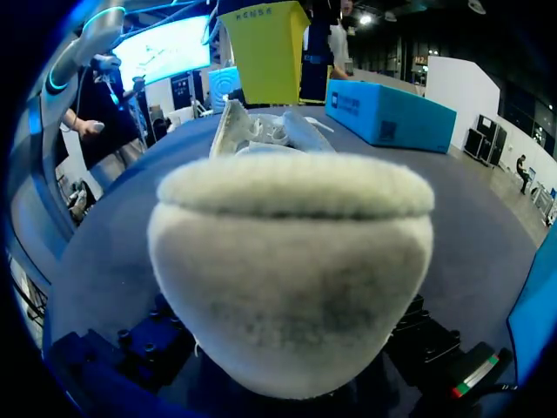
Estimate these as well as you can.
> Depth order question: does point (145, 275) come after point (176, 100) going away from the camera?
no
> Kindly provide the distance between point (326, 197) and point (176, 100). Measure in cm. Round it.
My estimate is 542 centimetres.
> For this image, is the camera closer to point (326, 197) or not, when compared with point (135, 209)?
yes
> Tell me if point (372, 125) is nearer to the camera than 70 centimetres.
yes
> What depth would a depth sensor at the camera report for point (415, 138), in cm? Round it.
Its depth is about 35 centimetres.
> What's the straight distance from point (372, 125) over to point (228, 70), in cm? Round it.
Around 313 centimetres, point to point.
